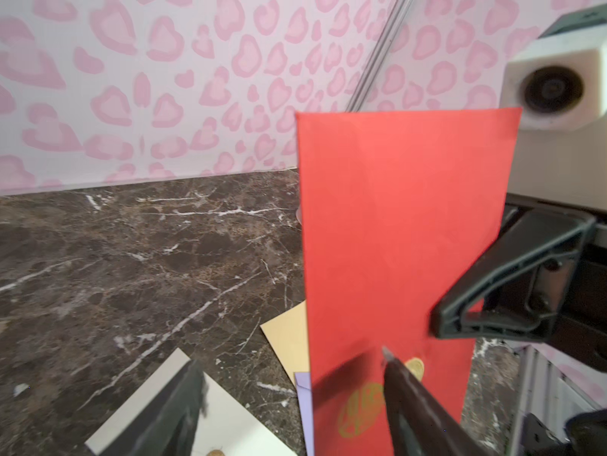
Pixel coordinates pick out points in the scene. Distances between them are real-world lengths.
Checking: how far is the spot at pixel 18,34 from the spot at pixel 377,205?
about 19.1 in
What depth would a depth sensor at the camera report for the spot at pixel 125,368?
about 11.1 in
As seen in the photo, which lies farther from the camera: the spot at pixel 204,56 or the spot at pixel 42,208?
the spot at pixel 204,56
